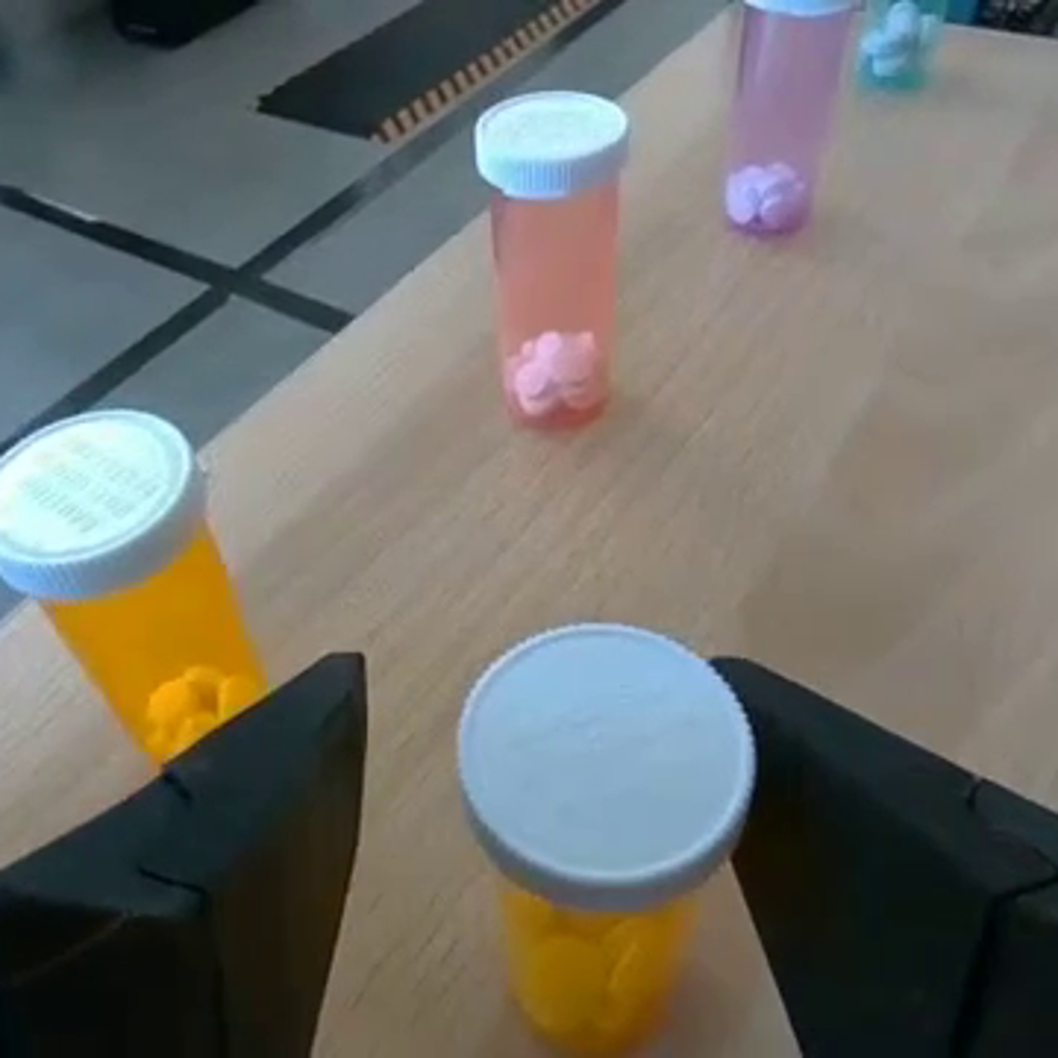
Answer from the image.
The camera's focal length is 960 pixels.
Q: Which would a lidar pulse from the camera bounce back from later: the light pink bottle at pixel column 548, row 265 or the orange bottle at pixel column 110, row 574?
a. the light pink bottle
b. the orange bottle
A: a
Q: Were the wrist camera rolled upside down about its lens axis, would the deep pink bottle at pixel column 786, row 119 show up to the right or left of the light pink bottle at pixel column 548, row 265?
a. right
b. left
A: b
Q: In the camera's image, would moving the orange bottle at pixel column 110, row 574 straight to the left head it toward the deep pink bottle at pixel column 786, row 119?
a. yes
b. no
A: b
Q: Treating the image as a 2D array with row 0 at the bottom, is the orange bottle at pixel column 110, row 574 in a higher-numbered row than the light pink bottle at pixel column 548, row 265?
a. yes
b. no
A: b
Q: For a viewer looking at a mirror reflection of this photo, which item sits on the right-hand side, the light pink bottle at pixel column 548, row 265 or the orange bottle at pixel column 110, row 574?
a. the light pink bottle
b. the orange bottle
A: b
